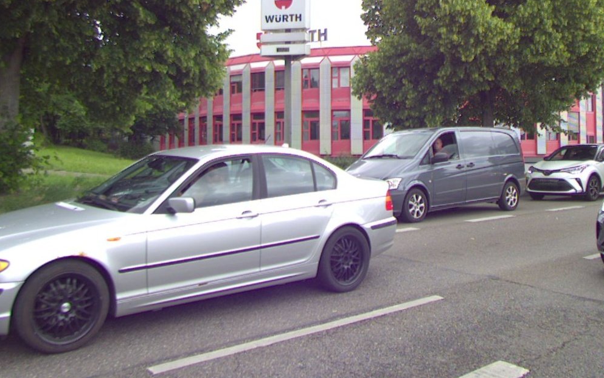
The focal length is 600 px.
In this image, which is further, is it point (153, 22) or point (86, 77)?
point (86, 77)

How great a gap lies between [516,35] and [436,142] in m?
6.05

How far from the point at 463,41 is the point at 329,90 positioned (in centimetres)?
2393

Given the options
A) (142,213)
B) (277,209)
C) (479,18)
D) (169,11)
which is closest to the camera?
(142,213)

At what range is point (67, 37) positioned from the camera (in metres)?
10.9

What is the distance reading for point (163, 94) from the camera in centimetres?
1179

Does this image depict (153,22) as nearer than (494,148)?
Yes

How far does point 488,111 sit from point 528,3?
4.77m

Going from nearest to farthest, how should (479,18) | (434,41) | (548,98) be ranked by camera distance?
(479,18)
(434,41)
(548,98)

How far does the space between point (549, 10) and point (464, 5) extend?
2729 mm

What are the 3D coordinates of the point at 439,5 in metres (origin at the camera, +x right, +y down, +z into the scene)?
(4.08, -5.23, 17.40)

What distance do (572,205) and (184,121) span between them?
39.9 metres

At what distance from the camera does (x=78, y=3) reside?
35.0 ft

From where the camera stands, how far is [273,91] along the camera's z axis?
4166cm

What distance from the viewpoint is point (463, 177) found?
40.3ft

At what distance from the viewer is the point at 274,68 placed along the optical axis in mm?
41509

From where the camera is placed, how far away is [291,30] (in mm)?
26423

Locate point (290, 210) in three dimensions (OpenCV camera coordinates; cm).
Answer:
(-10, 19, 562)

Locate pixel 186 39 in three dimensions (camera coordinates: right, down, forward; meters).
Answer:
(-2.37, -2.94, 12.22)

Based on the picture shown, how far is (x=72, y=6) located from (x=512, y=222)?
337 inches

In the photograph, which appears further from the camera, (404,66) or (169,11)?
(404,66)

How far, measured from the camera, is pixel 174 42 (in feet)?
39.9

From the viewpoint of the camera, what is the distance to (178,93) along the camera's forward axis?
12.3m
